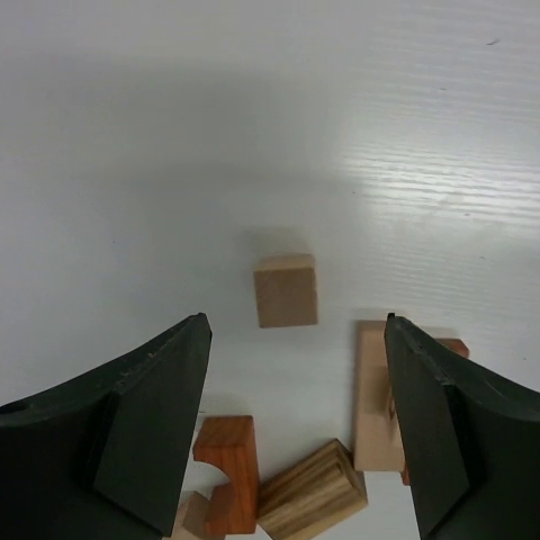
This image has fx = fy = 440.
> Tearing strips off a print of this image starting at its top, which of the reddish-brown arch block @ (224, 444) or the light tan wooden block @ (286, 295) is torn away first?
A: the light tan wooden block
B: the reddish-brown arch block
A
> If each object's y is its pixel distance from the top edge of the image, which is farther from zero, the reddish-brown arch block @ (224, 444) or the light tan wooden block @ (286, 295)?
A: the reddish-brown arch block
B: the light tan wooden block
A
